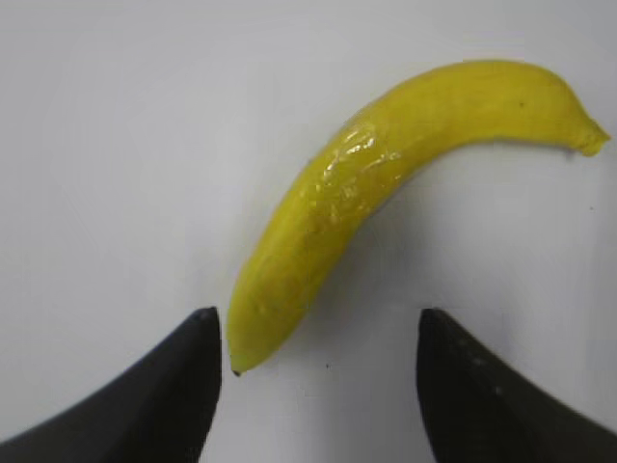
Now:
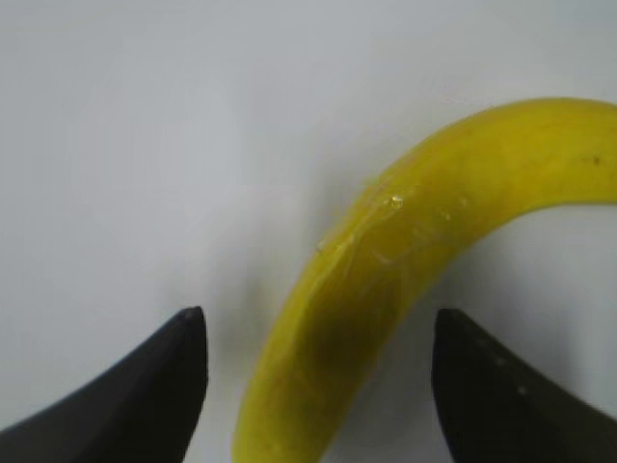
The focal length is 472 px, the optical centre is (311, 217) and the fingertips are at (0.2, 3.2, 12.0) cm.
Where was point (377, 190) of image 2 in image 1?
[351, 125]
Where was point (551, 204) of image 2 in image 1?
[486, 137]
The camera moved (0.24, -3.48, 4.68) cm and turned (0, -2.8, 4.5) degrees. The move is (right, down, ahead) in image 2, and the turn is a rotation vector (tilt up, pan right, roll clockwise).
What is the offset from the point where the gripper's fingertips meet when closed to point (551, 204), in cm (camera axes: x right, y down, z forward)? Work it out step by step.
Match in image 1: (486, 137)
Lens distortion: small
Corrected for the turn = (486, 137) rotated by (0, 2.8, -4.5) degrees = (506, 121)
Disparity in y = 121 - 204 = -83 px
Pixels from centre = 121 - 217 = -96 px
Depth = (focal length × move down - pixels from centre × move ahead) / disparity = (472 × (-3.48) - (-96) × 4.68) / (-83) = (-1642.56 - (-449.28)) / (-83) = -1193.28 / (-83) = 14.4 cm
Right of the camera = (x - centre x) × depth / focal length = (551 - 311) × 14.4 / 472 = 7.3 cm
Down from the camera = (y - centre y) × depth / focal length = (204 - 217) × 14.4 / 472 = -0.4 cm
From the fingertips = (right, down, depth) - fingertips = (7.3, -0.4, 14.4) - (0.2, 3.2, 12.0) = (7.1, -3.6, 2.4) cm
Between the fingers? no
